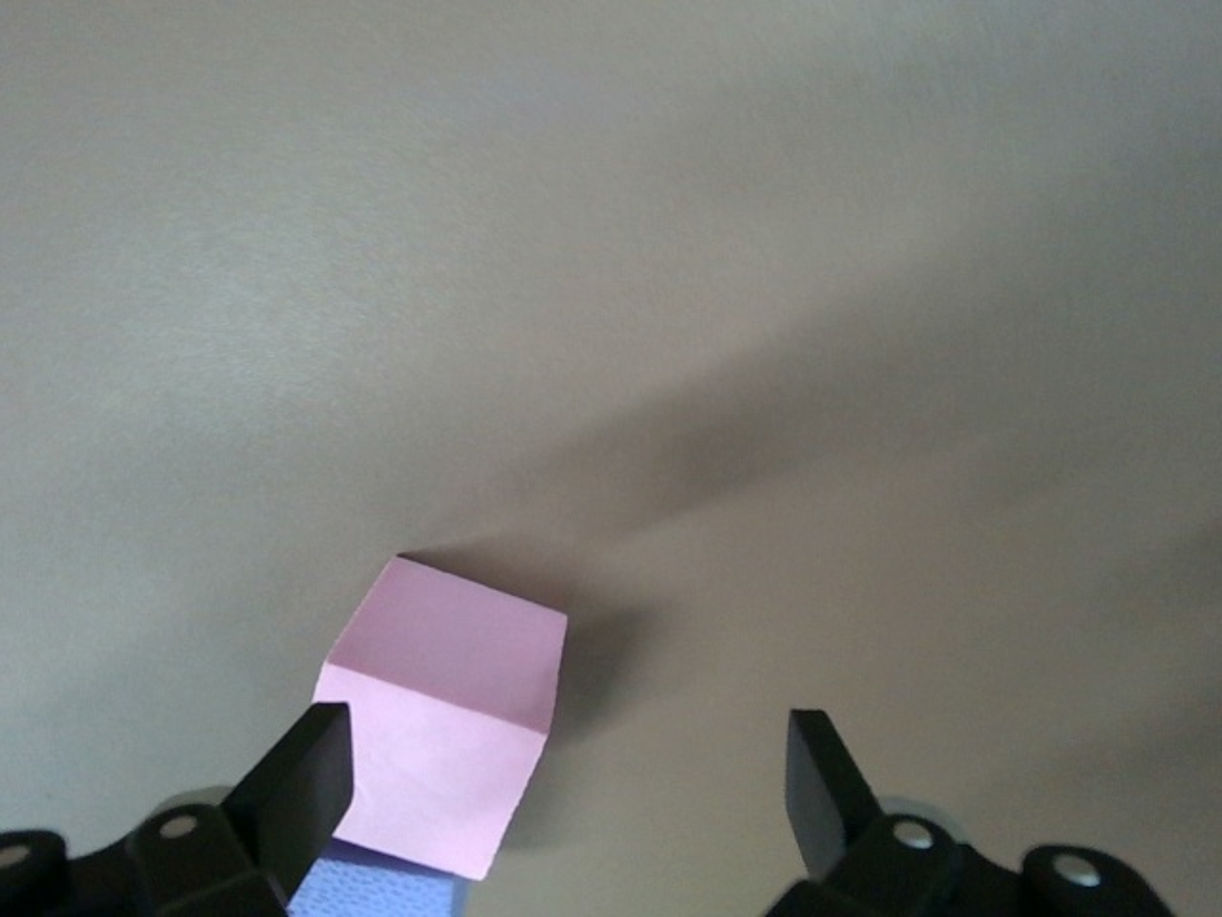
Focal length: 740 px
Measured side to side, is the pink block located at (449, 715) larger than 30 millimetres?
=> Yes
